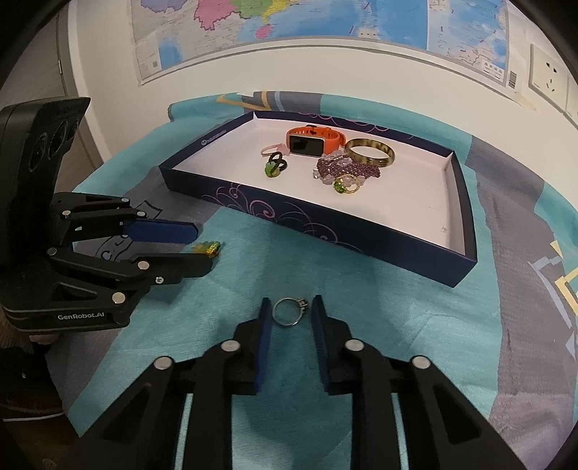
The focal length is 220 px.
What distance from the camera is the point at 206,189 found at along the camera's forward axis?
18.5 cm

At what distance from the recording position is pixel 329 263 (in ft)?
0.483

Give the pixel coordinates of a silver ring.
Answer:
(289,311)

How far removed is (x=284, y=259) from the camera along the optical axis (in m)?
0.152

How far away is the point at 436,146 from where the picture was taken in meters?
0.208

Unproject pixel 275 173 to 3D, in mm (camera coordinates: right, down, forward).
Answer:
(-15, -76, 210)

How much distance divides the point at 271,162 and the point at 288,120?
12.9 centimetres

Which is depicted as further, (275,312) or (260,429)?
(275,312)

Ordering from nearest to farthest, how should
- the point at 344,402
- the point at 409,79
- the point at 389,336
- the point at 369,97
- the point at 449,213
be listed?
the point at 344,402
the point at 389,336
the point at 449,213
the point at 409,79
the point at 369,97

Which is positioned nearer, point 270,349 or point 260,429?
point 260,429

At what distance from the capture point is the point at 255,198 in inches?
6.35

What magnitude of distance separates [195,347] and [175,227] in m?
0.089

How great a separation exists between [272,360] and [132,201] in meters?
0.247

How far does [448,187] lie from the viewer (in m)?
0.196

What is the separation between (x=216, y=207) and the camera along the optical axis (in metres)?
0.193

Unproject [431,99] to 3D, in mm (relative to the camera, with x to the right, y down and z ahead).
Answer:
(215, -230, 228)

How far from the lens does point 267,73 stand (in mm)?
322

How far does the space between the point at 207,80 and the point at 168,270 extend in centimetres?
49.8
